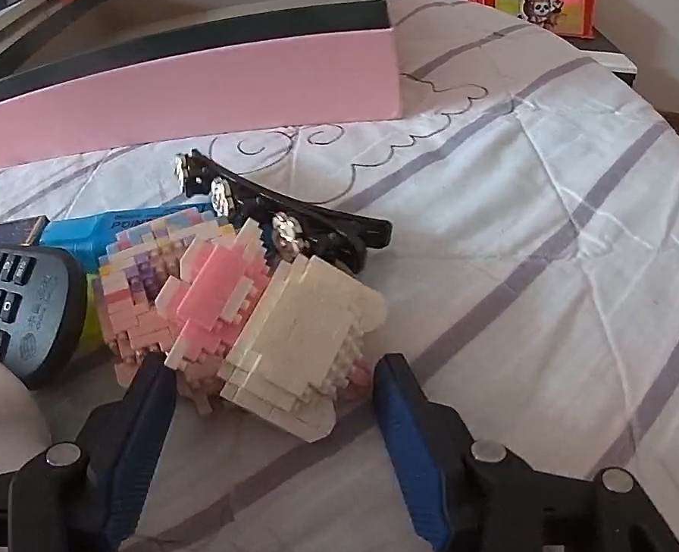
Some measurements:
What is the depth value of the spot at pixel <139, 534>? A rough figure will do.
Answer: 0.10 m
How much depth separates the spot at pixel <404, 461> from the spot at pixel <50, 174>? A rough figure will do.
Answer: 0.13 m
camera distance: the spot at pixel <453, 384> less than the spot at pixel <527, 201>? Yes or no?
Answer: yes
